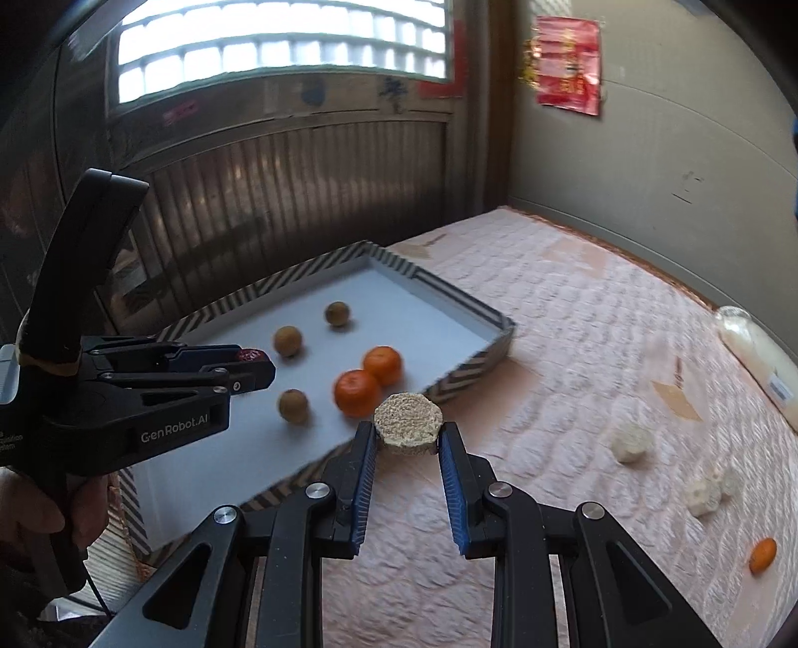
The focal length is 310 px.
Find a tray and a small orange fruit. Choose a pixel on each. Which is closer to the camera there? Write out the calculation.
Tray: at (450, 338), depth: about 28.0 cm
Small orange fruit: at (383, 361), depth: about 22.5 cm
Depths: 22.5 < 28.0
Closer to the camera: small orange fruit
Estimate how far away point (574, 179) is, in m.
0.589
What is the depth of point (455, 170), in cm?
61.8
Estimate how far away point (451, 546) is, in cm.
15.1
